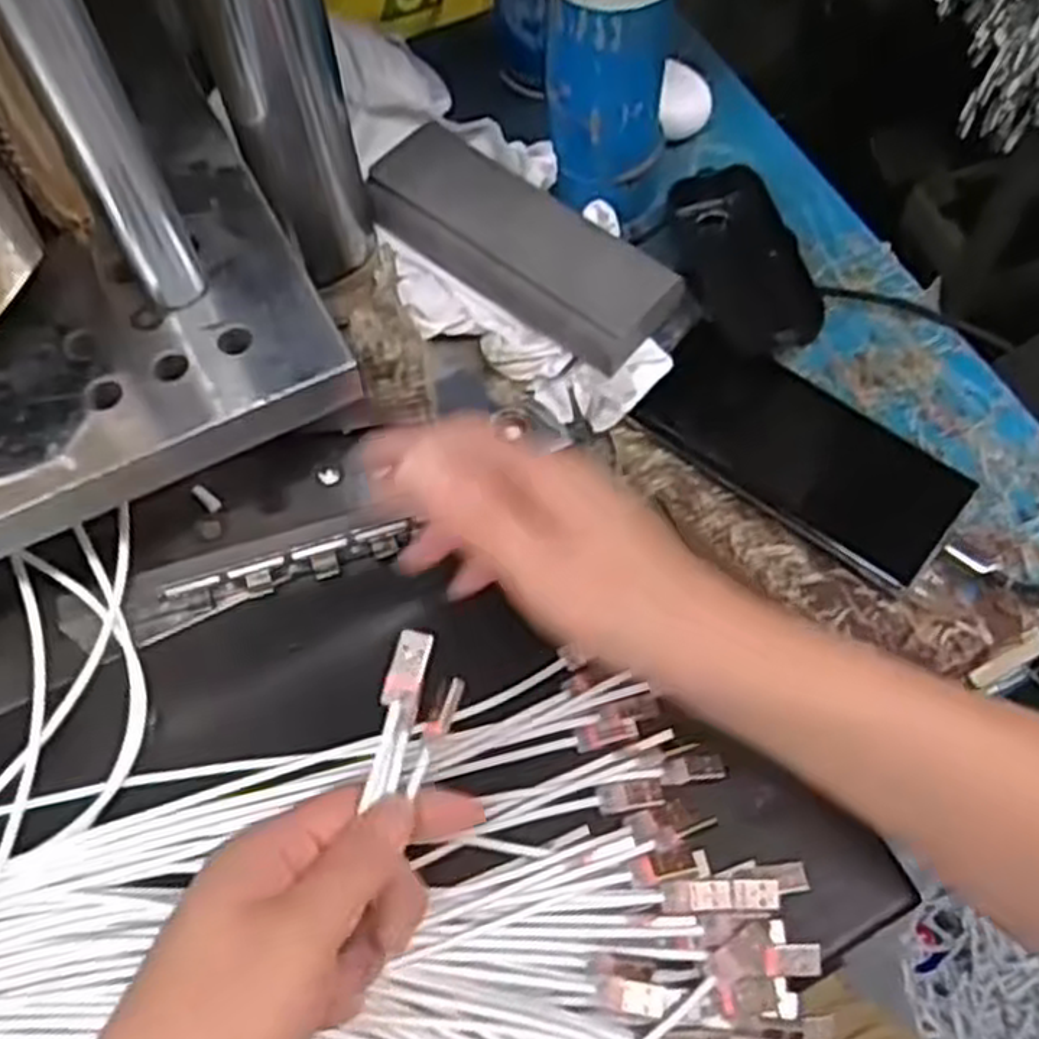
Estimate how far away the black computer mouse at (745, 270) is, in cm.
53.2
